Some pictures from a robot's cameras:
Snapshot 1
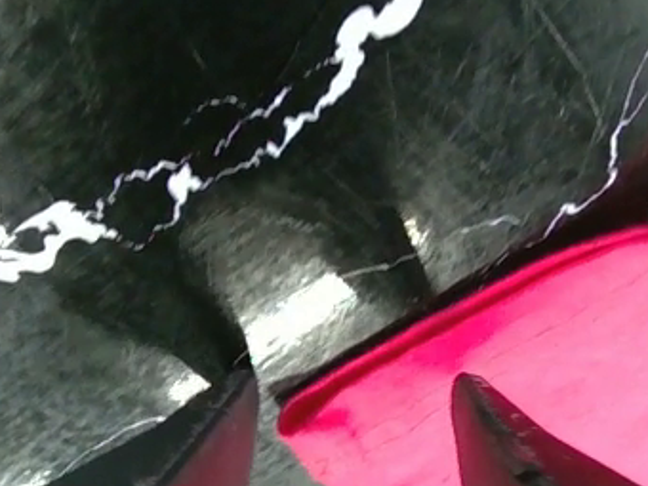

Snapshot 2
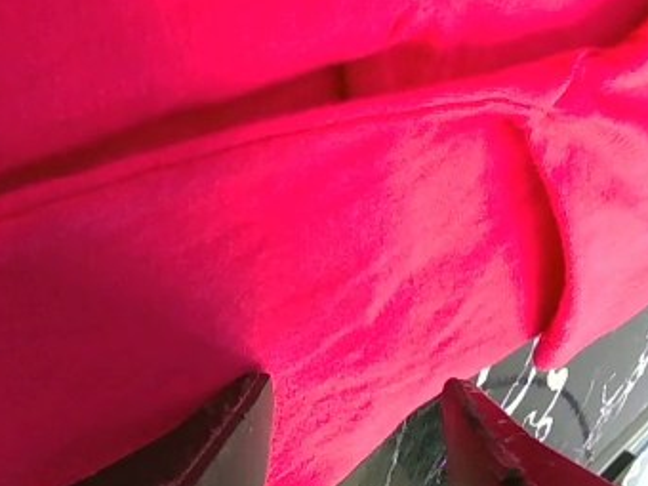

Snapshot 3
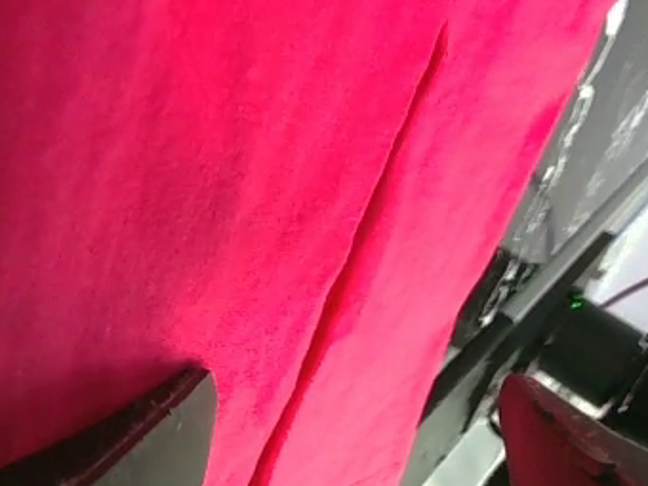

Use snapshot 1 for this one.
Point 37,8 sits 4.2 inches from the camera.
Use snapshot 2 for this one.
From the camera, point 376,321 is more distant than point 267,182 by 1.5 inches.
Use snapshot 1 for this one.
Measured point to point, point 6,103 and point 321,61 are 1.9 inches apart.
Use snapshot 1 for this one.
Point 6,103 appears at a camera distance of 4.5 inches.
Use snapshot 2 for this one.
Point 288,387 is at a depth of 5.6 inches.
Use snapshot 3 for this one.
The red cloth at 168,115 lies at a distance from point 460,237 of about 5.5 inches.
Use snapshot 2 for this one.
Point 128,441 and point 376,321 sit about 2.2 inches from each other.
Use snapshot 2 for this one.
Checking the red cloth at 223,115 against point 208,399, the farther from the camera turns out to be point 208,399.
